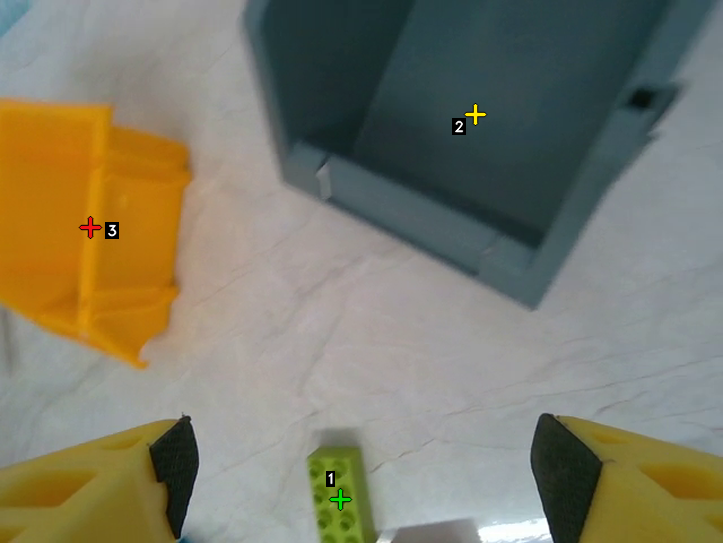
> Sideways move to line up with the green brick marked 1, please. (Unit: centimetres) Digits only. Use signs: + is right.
-1.2
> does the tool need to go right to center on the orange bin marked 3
No
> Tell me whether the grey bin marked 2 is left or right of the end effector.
right
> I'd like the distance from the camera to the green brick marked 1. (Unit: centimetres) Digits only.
27.9
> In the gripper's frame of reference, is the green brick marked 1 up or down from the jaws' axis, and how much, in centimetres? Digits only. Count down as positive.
17.9
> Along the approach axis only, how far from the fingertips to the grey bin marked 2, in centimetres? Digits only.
19.8
